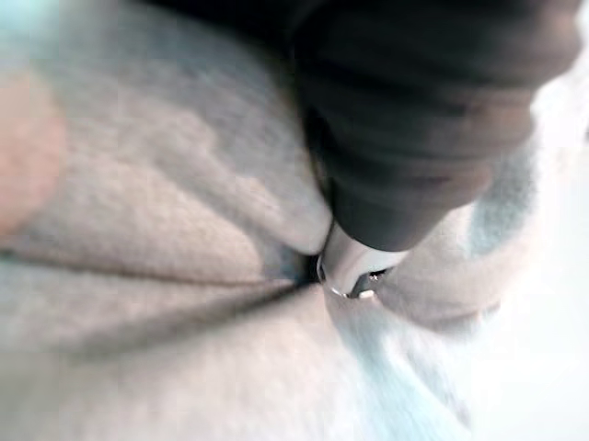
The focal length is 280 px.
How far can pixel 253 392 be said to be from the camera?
0.239 ft

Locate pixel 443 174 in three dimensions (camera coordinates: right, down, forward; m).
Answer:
(0.041, -0.016, 0.080)

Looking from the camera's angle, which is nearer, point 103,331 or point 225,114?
point 103,331

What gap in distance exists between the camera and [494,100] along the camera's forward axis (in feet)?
0.232

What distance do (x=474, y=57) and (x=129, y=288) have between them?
0.104 metres

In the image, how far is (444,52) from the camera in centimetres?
6.6

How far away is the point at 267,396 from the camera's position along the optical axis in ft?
0.244

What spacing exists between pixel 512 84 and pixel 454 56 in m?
0.017

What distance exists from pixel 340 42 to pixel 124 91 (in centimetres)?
5.8

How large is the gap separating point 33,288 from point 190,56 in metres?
0.068

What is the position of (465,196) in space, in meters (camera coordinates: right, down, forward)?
(0.048, -0.009, 0.082)

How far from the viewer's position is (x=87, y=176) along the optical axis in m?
0.068

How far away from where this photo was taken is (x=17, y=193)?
0.065m

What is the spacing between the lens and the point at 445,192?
3.12 inches

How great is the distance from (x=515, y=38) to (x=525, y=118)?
0.80 inches

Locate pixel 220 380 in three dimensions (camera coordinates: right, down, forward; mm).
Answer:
(-20, 38, 69)

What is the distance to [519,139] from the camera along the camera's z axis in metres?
0.067

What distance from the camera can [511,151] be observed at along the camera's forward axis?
69mm

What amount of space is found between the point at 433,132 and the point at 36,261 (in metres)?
0.102
